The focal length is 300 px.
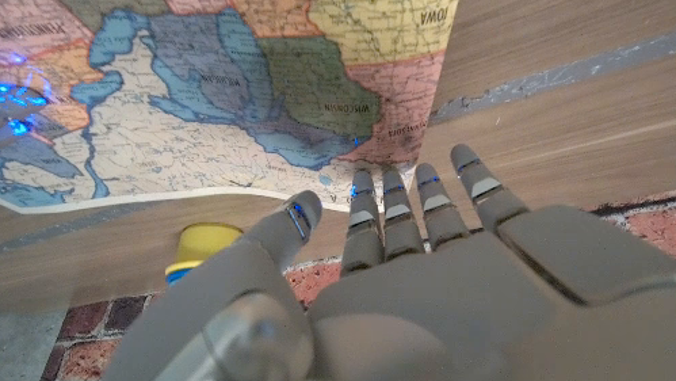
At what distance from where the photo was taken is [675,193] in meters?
0.356

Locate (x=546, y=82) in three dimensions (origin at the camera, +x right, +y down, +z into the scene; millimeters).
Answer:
(137, -65, 188)

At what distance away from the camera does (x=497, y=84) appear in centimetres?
18.8

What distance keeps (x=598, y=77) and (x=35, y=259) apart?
0.608 meters

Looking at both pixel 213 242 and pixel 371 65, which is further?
pixel 213 242

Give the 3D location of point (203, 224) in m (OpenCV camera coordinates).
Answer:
(-0.147, 0.034, 0.344)

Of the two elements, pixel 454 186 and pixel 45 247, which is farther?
pixel 45 247

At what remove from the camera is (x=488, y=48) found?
0.164 m

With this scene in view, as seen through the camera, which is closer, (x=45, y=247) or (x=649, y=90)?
(x=649, y=90)

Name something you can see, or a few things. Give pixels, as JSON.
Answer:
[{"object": "yellow cup", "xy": [202, 248]}]

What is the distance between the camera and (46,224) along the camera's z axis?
12.64 inches

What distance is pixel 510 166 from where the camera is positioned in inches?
10.92

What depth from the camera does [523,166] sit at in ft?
0.915

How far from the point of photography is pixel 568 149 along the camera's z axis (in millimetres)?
260

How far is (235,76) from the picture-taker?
156 millimetres

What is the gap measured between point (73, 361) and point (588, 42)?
2.829ft

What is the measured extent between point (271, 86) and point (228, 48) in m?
0.025

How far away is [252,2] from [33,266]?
0.500 meters
